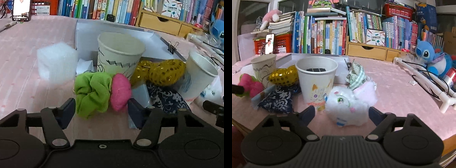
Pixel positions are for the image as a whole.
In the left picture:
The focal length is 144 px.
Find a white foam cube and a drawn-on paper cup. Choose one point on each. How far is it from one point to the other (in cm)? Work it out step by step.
White foam cube: at (56, 64), depth ≈ 20.2 cm
Drawn-on paper cup: at (119, 54), depth ≈ 18.8 cm
Difference in the image plane ≈ 8.9 cm
Depth difference = 20.2 - 18.8 = 1.4 cm
Distance = √(difference in the image plane² + depth difference²) = √(8.9² + 1.4²) = 9.0 cm
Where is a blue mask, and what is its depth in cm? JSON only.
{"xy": [140, 95], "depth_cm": 22.2}
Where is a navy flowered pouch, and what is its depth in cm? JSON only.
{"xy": [167, 99], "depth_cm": 21.0}
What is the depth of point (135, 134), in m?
0.182
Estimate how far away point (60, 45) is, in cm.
22.8
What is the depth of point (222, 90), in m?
0.322
